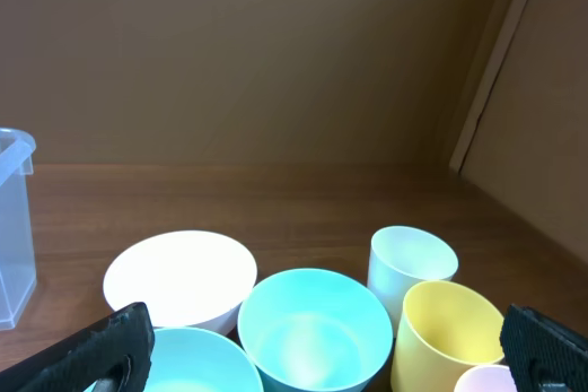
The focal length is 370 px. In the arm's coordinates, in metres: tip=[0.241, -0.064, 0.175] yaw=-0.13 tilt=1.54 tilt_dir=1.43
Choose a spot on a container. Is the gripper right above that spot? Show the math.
Container: pixel (7, 268)
Going straight down, the gripper lands: below the image
Error right in the image ≈ -0.230 m
Error up in the image ≈ 0.148 m
Image right, in the arm's axes = (cos(yaw), sin(yaw)) = (cos(-0.13), sin(-0.13)) = (0.992, -0.130)
Image up, in the arm's axes = (-sin(yaw), cos(yaw)) = (0.130, 0.992)
Move = error right × image right + error up × image up = -0.230 × (0.992, -0.130) + 0.148 × (0.130, 0.992) = (-0.209, 0.177) m
Goal = tip + move = (0.241, -0.064) + (-0.209, 0.177) = (0.032, 0.113) m
Length of the move = √((-0.209)² + 0.177²) = 0.274 m
Lined up (within 0.02 m)? 0.274 ≥ 0.02, so no
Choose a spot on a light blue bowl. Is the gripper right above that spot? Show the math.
Light blue bowl: pixel (313, 324)
Going straight down, the gripper lands: below the image
Error right in the image ≈ 0.008 m
Error up in the image ≈ 0.177 m
Image right, in the arm's axes = (cos(yaw), sin(yaw)) = (cos(-0.13), sin(-0.13)) = (0.992, -0.130)
Image up, in the arm's axes = (-sin(yaw), cos(yaw)) = (0.130, 0.992)
Move = error right × image right + error up × image up = 0.008 × (0.992, -0.130) + 0.177 × (0.130, 0.992) = (0.031, 0.175) m
Goal = tip + move = (0.241, -0.064) + (0.031, 0.175) = (0.272, 0.111) m
Length of the move = √(0.031² + 0.175²) = 0.178 m
Lined up (within 0.02 m)? 0.178 ≥ 0.02, so no
